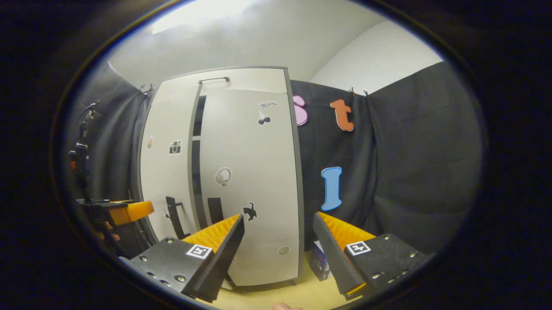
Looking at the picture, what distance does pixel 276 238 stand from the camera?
1.146 ft

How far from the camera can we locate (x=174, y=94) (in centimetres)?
32.7

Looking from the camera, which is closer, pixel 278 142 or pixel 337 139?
pixel 278 142

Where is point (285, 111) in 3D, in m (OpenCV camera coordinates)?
(0.029, -0.166, 0.408)

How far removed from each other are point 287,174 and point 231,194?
167 mm

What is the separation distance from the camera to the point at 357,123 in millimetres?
886

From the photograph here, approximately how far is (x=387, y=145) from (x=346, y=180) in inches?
18.43

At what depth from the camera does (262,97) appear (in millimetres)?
401

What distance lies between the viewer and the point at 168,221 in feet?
0.79

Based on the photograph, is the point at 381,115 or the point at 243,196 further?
the point at 381,115

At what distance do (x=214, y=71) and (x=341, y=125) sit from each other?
2.760ft

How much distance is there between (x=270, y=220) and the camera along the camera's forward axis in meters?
0.35

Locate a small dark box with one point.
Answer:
[321, 260]

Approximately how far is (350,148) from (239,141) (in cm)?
79.0

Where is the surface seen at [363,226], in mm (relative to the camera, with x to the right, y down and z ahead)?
(732, 644, 842)

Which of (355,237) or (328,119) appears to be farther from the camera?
(328,119)

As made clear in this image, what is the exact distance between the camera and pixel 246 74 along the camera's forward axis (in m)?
0.41

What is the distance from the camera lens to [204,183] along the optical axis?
32.5 centimetres
